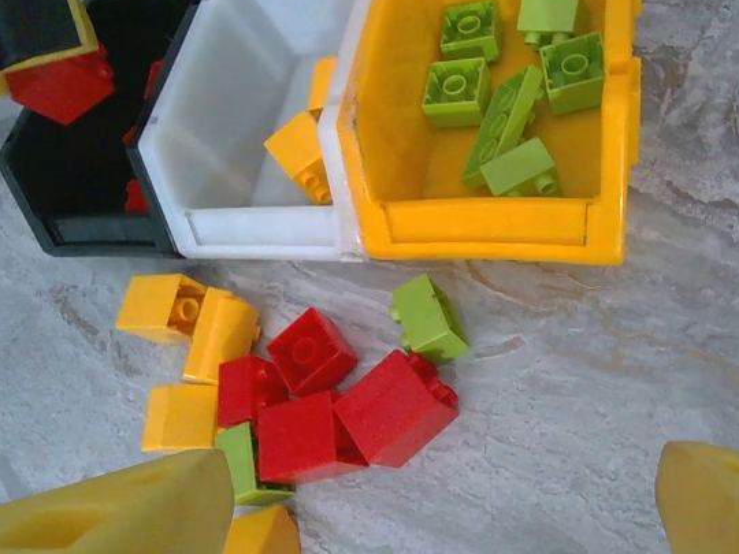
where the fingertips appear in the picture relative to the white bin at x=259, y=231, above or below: below
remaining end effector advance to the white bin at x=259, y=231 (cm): 19
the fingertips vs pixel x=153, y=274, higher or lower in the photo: lower
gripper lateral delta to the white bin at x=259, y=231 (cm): left 9
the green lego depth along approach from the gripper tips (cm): 13
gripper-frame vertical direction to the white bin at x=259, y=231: down
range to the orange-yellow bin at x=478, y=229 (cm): 24
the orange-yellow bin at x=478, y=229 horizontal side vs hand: right
